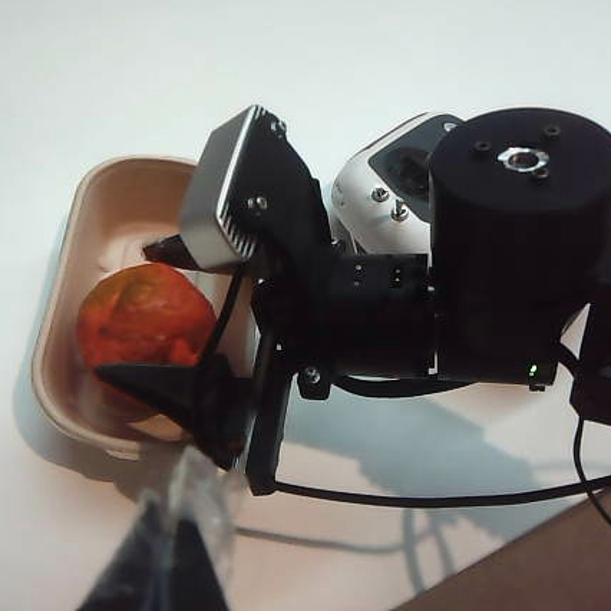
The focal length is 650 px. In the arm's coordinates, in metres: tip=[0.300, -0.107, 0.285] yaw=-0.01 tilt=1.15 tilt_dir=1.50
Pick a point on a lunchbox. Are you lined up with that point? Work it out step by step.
Lunchbox: pixel (95, 202)
Going straight down, the gripper lands: below the picture
Gap right in the picture ≈ -0.047 m
Gap up in the picture ≈ 0.247 m
Picture right, in the arm's axes = (cos(yaw), sin(yaw)) = (cos(-0.01), sin(-0.01)) = (1.000, -0.010)
Picture up, in the arm's axes = (-sin(yaw), cos(yaw)) = (0.010, 1.000)
Move = gap right * picture right + gap up * picture up = -0.047 * (1.000, -0.010) + 0.247 * (0.010, 1.000) = (-0.045, 0.247) m
New position = tip + move = (0.300, -0.107) + (-0.045, 0.247) = (0.255, 0.140) m
Length of the move = sqrt((-0.045)^2 + 0.247^2) = 0.251 m
Lined up (within 0.02 m)? 0.251 >= 0.02, so no
